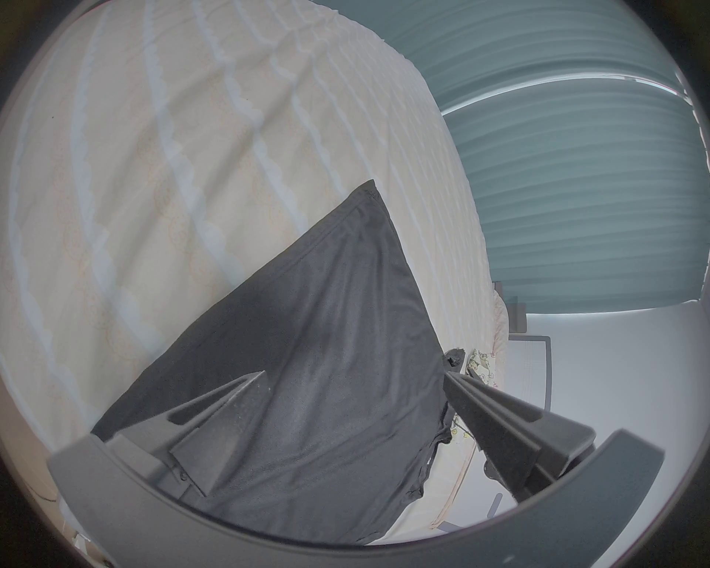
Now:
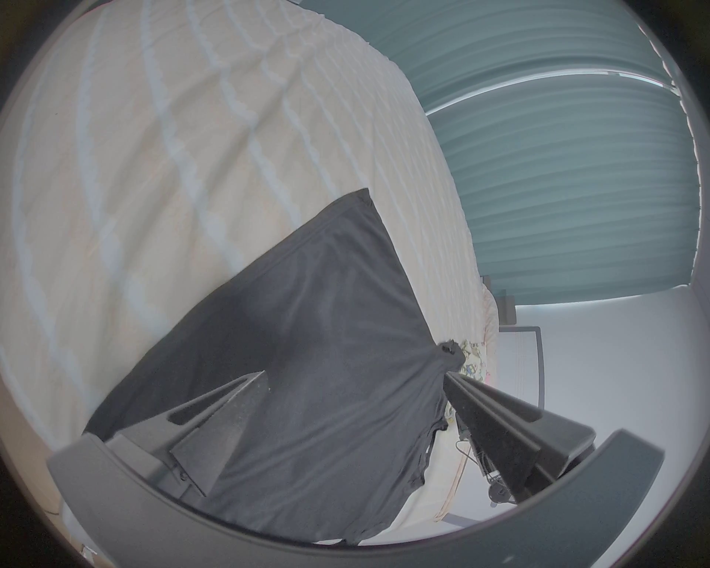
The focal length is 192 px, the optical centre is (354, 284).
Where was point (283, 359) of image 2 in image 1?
[283, 376]
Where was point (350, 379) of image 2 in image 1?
[353, 394]
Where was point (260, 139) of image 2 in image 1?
[265, 140]
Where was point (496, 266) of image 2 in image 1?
[508, 272]
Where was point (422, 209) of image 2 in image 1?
[437, 214]
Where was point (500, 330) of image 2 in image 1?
[510, 338]
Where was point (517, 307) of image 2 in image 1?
[528, 315]
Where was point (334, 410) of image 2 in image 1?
[335, 424]
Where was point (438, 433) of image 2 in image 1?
[441, 445]
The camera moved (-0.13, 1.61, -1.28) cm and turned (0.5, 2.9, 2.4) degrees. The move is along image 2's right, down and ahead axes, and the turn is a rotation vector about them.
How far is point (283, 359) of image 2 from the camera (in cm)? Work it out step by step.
Match in image 1: (283, 376)
Lens distortion: too large to triangulate
Depth by eye ≈ 15.8 cm
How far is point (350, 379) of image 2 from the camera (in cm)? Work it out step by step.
Match in image 1: (353, 394)
Lens distortion: too large to triangulate
Depth by eye ≈ 21.9 cm
